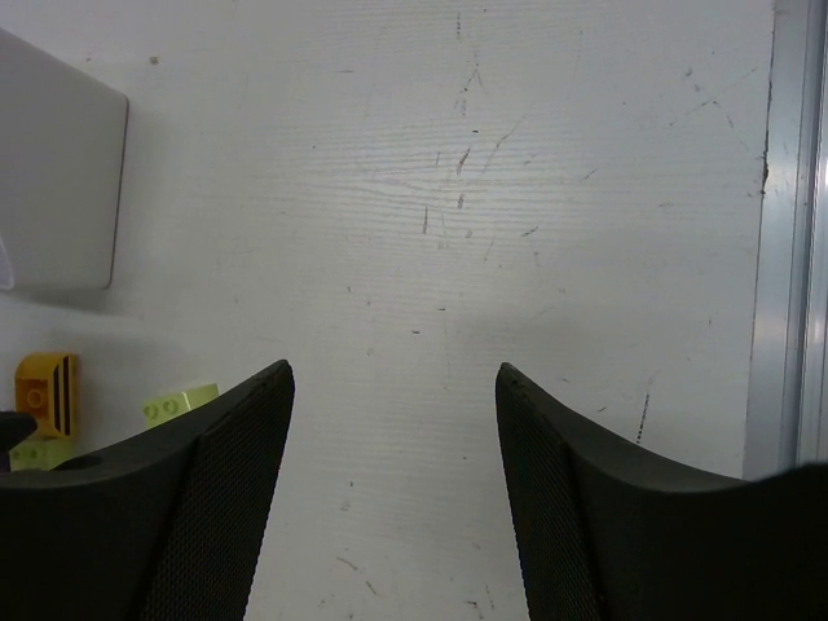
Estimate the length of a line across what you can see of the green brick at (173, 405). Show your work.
Real span ≈ 4.9 cm
Edges: (145, 415), (218, 391)
Apparent span = √((218 - 145)² + (415 - 391)²) = 77 px
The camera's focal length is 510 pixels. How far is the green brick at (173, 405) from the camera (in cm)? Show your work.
Distance = focal length · real span / apparent span = 510 · 4.9 / 77 = 32.5 cm
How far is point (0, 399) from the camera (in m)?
0.395
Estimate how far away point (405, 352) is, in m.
0.321
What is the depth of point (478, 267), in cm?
30.9
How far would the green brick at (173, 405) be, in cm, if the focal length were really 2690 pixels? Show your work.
Distance = focal length · real span / apparent span = 2690 · 4.9 / 77 = 171.2 cm
